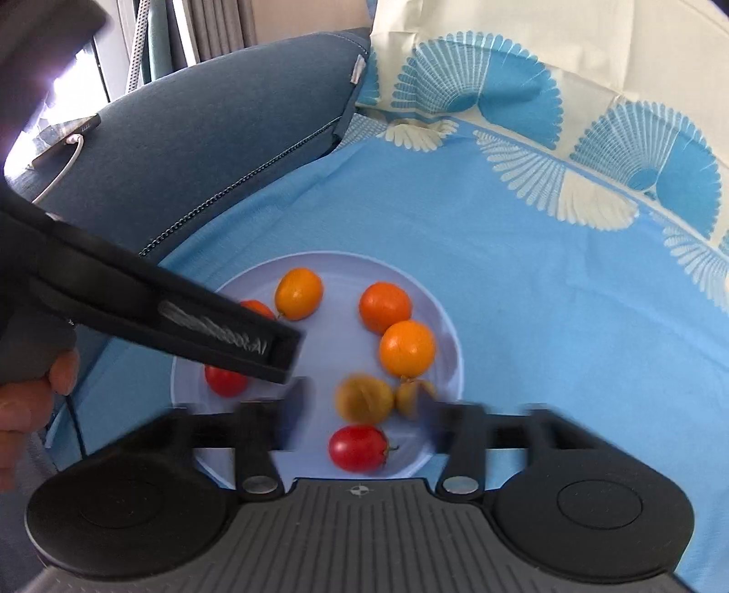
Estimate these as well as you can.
In this picture, how far from the camera is the surface at 477,322?
Answer: 25.9 cm
If you measured from the camera, how much farther would the surface at 446,101 be than the surface at 557,382?
Answer: 20.3 cm
What distance is there between the surface at 477,322 and the surface at 540,204?
Answer: 19.8 cm
Depth to the surface at 540,204, please.
Answer: 34.8 cm
Depth reading at the surface at 586,106?
Answer: 33.1 cm
How far from the camera would you say the surface at 476,242 is?
Answer: 31.4 cm
Find the depth of the surface at 240,242.
Answer: 32.2 cm
